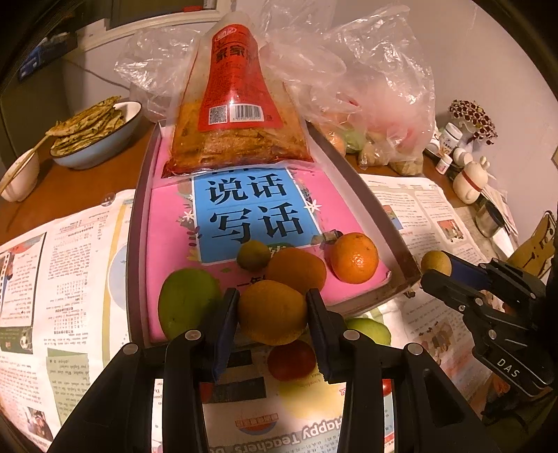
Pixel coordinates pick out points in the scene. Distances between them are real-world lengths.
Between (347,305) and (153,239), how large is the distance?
0.172 m

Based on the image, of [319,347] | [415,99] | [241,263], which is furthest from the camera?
[415,99]

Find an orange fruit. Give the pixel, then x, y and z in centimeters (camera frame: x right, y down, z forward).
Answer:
(272, 312), at (-0.1, 3.6, 9.9)

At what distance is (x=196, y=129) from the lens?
0.674ft

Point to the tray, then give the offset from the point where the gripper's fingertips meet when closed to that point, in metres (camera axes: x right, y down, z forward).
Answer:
(138, 223), offset (-0.117, -0.048, 0.028)

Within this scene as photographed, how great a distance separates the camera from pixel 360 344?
70 millimetres

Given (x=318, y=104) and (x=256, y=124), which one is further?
(x=318, y=104)

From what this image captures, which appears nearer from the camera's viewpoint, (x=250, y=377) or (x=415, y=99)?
(x=250, y=377)

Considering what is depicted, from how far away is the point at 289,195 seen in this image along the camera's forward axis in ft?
0.744

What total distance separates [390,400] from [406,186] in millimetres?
313

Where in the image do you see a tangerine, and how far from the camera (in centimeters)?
(354, 258), 15.4 centimeters

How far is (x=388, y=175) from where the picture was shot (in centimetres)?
31.3

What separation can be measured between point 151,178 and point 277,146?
14.8cm

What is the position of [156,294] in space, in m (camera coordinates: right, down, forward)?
(-0.092, 0.043, 0.145)

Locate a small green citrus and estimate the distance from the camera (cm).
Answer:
(253, 256), 16.1 cm

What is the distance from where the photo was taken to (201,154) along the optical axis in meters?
0.214

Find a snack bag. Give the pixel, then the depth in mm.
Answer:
[237, 115], 201 mm

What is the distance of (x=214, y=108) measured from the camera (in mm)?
196

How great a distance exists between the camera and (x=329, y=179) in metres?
0.257

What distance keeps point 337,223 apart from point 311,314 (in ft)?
0.448

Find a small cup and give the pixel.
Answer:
(19, 174)

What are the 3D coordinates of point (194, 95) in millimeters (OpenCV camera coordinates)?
(-100, -178, 211)

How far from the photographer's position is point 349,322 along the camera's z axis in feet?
0.439
